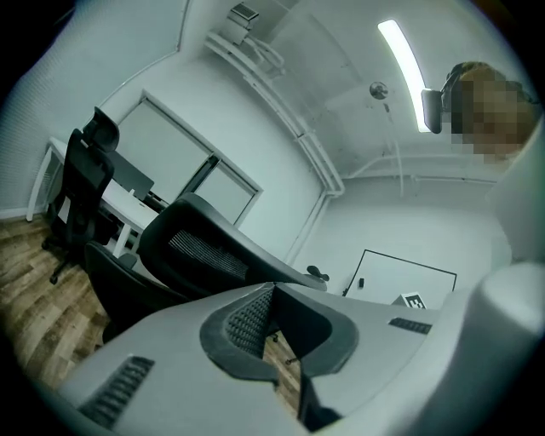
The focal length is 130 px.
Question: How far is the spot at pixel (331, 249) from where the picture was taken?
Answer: about 2.01 m

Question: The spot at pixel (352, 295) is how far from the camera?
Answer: about 1.27 m

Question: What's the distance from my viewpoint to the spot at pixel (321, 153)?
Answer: about 1.80 m

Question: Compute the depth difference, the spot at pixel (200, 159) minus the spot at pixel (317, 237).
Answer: about -0.91 m

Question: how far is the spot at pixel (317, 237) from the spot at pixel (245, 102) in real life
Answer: about 2.50 m

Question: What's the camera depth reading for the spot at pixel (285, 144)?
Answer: about 1.91 m

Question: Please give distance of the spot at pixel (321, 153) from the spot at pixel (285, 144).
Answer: about 0.59 m

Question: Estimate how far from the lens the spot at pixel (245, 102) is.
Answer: about 1.46 m

